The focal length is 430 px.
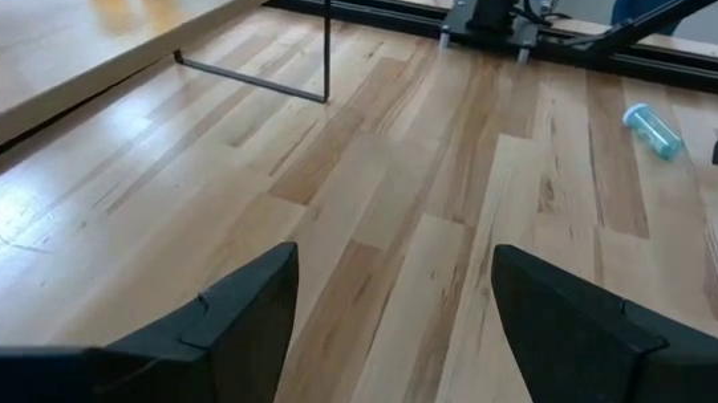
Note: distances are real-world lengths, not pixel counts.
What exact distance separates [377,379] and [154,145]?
29.4cm

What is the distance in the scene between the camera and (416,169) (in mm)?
389

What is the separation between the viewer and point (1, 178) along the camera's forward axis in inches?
14.02

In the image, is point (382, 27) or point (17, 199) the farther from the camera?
point (382, 27)

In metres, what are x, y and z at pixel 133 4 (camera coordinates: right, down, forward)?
(-0.141, -0.123, 0.265)

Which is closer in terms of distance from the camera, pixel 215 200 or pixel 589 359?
pixel 589 359

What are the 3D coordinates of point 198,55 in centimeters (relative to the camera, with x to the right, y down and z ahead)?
(-20.2, -18.4, 53.7)

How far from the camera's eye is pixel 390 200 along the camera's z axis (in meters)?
0.359

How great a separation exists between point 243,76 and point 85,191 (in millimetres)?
223

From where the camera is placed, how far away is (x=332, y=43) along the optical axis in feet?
1.902

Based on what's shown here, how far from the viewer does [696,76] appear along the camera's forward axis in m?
0.522

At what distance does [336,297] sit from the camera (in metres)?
0.288

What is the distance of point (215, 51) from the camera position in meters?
0.545

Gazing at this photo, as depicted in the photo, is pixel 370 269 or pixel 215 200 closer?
pixel 370 269

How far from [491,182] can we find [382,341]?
0.186 meters

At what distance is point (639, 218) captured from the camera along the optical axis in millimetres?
355

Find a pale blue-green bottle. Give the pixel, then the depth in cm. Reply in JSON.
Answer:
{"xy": [653, 130], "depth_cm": 42.6}

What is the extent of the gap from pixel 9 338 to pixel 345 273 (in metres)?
0.205
